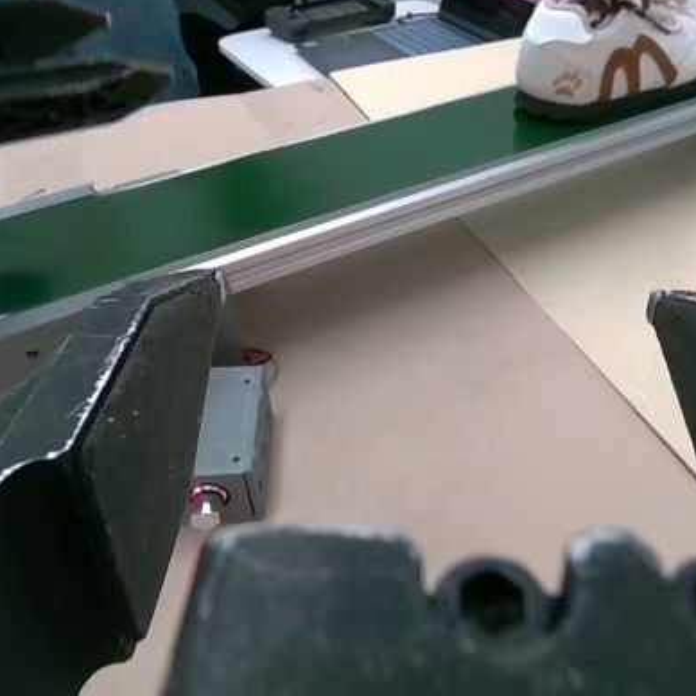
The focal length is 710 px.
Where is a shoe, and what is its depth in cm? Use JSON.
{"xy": [623, 49], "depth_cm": 42.1}
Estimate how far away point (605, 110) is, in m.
0.438
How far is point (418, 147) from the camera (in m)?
0.414
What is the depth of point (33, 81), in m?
0.302
